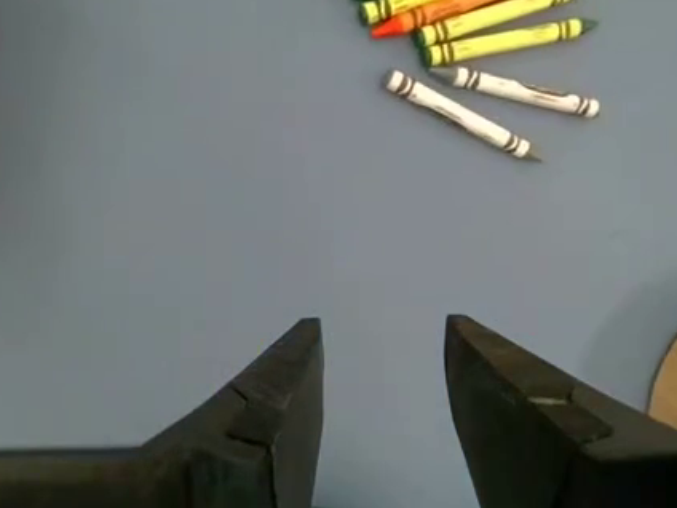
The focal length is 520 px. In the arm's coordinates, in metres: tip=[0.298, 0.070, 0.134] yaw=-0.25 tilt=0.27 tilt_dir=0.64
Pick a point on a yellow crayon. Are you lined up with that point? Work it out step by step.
Yellow crayon: at (559, 31)
Going straight down, the gripper lands at: (306, 254)
Error right in the image ≈ 0.121 m
Error up in the image ≈ 0.105 m
Image right, in the arm's axes = (cos(yaw), sin(yaw)) = (cos(-0.25), sin(-0.25)) = (0.969, -0.247)
Image up, in the arm's axes = (-sin(yaw), cos(yaw)) = (0.247, 0.969)
Move = error right × image right + error up × image up = 0.121 × (0.969, -0.247) + 0.105 × (0.247, 0.969) = (0.143, 0.072) m
New position = tip + move = (0.298, 0.070) + (0.143, 0.072) = (0.441, 0.142) m
Length of the move = √(0.143² + 0.072²) = 0.160 m
Lined up (within 0.02 m)? 0.160 ≥ 0.02, so no
